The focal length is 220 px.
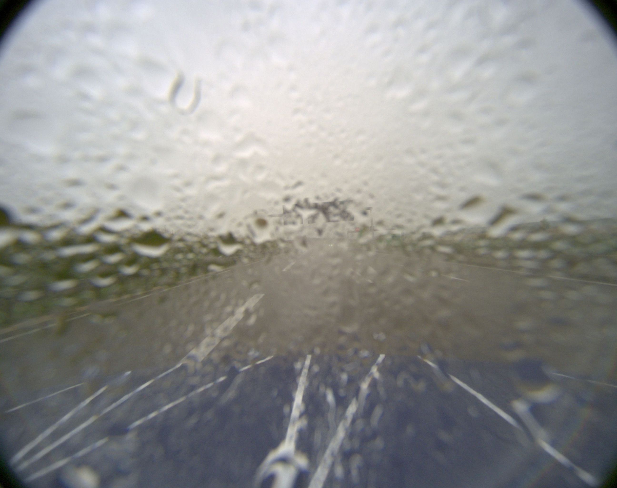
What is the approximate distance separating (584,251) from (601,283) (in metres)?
1.76

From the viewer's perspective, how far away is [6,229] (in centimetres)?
983

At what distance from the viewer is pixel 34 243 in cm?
993

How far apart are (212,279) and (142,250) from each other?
8049mm

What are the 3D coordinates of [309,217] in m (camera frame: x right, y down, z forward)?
(-0.04, -5.28, 40.10)

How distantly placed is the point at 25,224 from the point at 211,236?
18.4 meters

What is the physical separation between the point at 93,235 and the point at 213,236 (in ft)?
60.2

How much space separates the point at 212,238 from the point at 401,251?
24.7 metres

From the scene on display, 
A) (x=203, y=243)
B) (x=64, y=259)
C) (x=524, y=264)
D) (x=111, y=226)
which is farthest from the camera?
(x=203, y=243)

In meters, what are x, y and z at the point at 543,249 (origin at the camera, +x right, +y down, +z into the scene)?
(11.30, 0.15, 10.49)

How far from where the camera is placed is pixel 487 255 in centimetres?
1324

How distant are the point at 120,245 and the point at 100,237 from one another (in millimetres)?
1113

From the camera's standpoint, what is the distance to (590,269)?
8.27 metres

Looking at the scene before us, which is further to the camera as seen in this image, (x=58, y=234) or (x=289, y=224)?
(x=289, y=224)

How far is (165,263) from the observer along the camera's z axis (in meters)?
15.4

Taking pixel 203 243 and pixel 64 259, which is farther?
pixel 203 243

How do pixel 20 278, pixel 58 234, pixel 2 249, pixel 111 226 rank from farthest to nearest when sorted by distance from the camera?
1. pixel 111 226
2. pixel 58 234
3. pixel 2 249
4. pixel 20 278

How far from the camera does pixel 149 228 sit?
19359 millimetres

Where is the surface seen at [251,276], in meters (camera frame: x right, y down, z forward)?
(-3.18, 1.63, 11.93)

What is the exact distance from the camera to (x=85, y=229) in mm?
13913

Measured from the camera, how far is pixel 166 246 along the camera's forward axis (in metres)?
17.8

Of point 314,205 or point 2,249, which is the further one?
point 314,205

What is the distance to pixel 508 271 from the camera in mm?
11471
